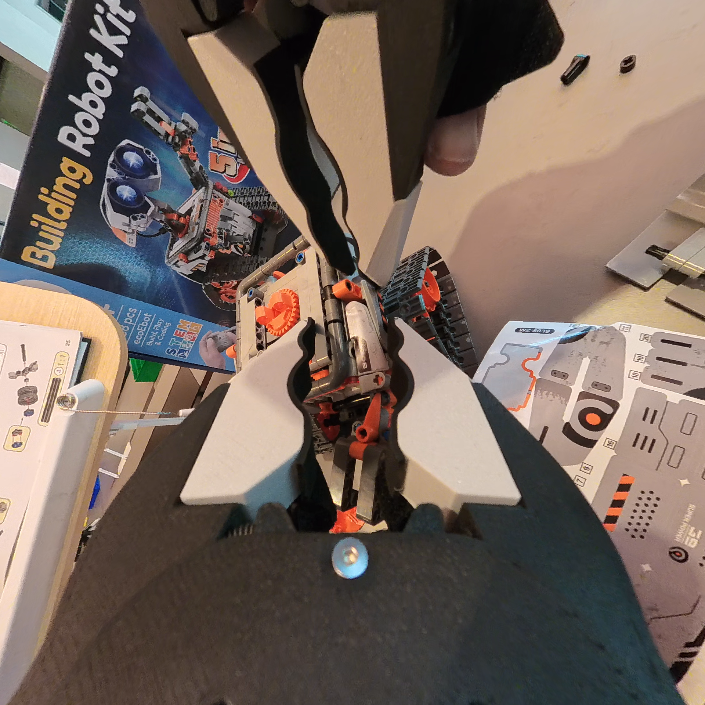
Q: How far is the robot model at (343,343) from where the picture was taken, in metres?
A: 0.144 metres
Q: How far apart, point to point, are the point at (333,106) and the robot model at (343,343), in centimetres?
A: 9.0 centimetres
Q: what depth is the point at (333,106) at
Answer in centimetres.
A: 7.9 centimetres
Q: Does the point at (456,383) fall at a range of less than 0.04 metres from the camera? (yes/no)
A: no
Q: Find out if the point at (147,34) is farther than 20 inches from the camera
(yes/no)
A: no
